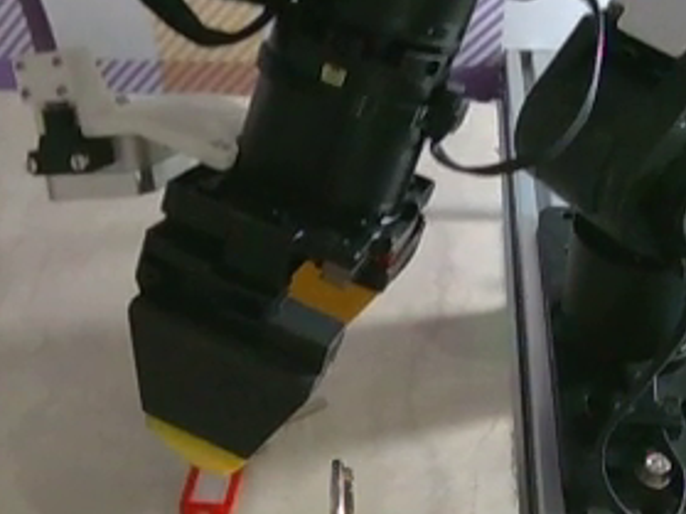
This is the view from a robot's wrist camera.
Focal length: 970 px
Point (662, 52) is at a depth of 35 cm.
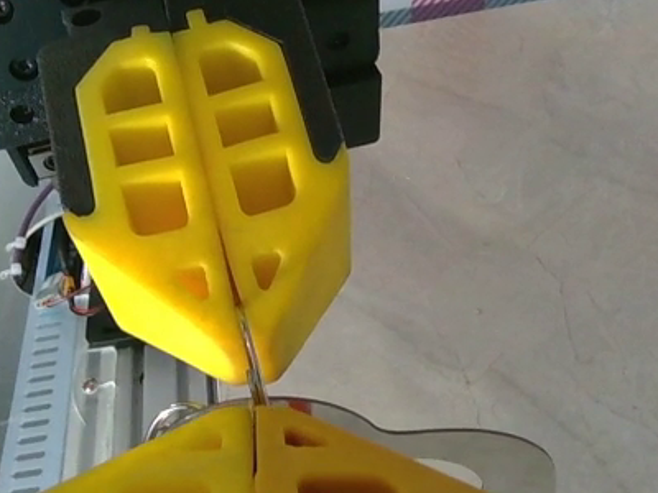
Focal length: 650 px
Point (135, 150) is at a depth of 11 cm.
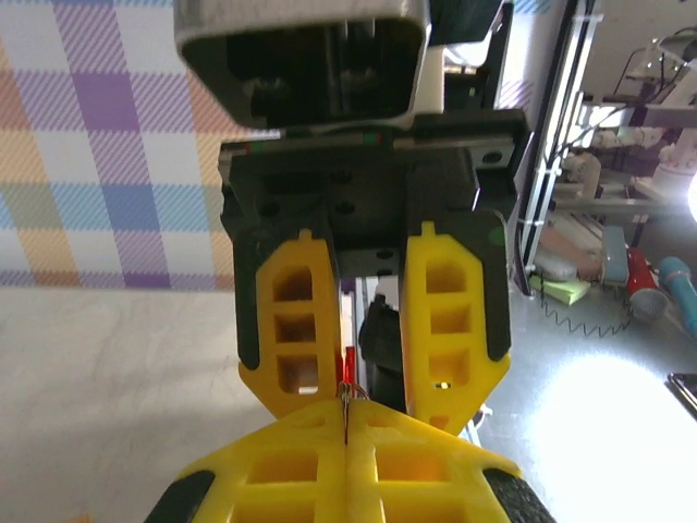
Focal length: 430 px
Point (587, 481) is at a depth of 44 cm.
